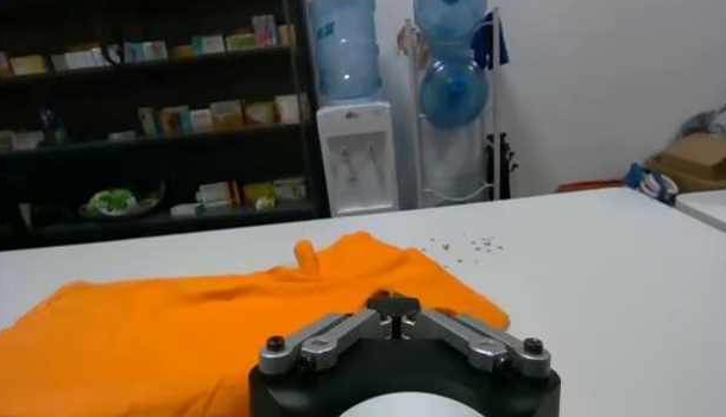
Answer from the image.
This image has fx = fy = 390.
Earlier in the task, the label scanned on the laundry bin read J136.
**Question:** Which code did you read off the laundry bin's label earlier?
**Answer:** J136

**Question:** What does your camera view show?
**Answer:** My gripper is over a white table with an orange piece of clothing on it, with a dark shelf and a water dispenser in the background.

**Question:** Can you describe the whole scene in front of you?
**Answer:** An orange garment lies spread on a white table, with my gripper at the bottom of the view and some small dark bits scattered on the tabletop nearby. Behind the table are a dark shelf holding many small boxes, a white water dispenser with a blue bottle, and a white rack holding more large bottles. Some brown cardboard sits at the right edge.

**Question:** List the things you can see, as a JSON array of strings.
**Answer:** ["orange garment", "white table", "small dark bits", "dark shelf", "small boxes", "water dispenser", "large blue water bottles", "white rack", "cardboard", "gripper"]

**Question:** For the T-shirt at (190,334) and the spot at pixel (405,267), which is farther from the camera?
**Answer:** The spot at pixel (405,267).

